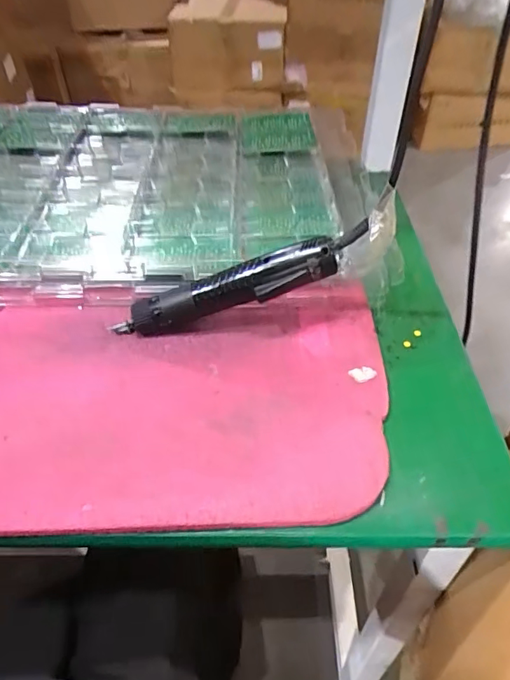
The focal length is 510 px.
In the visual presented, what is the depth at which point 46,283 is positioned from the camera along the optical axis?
0.518 m

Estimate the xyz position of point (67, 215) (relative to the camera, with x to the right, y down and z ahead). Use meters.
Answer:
(-0.226, -0.150, 0.615)

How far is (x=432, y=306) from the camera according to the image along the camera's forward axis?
0.544m

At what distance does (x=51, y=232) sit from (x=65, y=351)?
173 mm

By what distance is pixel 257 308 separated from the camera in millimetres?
523

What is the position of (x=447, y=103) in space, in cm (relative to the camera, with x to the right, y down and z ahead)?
(83.9, -103.0, 223.0)

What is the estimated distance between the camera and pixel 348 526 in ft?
1.202

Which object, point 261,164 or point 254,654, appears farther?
point 254,654

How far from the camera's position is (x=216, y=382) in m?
0.450

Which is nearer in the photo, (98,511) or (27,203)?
(98,511)

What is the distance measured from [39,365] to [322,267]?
273 mm

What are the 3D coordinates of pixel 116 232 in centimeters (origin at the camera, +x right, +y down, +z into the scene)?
(-15.5, -12.0, 57.2)

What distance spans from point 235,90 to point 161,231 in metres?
2.127

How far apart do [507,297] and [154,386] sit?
6.058 feet

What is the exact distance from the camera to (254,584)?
1.090 metres

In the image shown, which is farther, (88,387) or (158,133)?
(158,133)

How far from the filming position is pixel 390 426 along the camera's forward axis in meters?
0.428

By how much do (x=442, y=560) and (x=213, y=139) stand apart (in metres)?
0.653

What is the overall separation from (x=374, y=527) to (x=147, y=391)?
0.218 metres

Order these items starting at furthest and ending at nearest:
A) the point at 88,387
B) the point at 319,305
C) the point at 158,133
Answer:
the point at 158,133
the point at 319,305
the point at 88,387

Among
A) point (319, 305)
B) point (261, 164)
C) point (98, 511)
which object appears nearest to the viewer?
point (98, 511)

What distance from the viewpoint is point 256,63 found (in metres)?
2.134

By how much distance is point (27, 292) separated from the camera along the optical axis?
519 mm
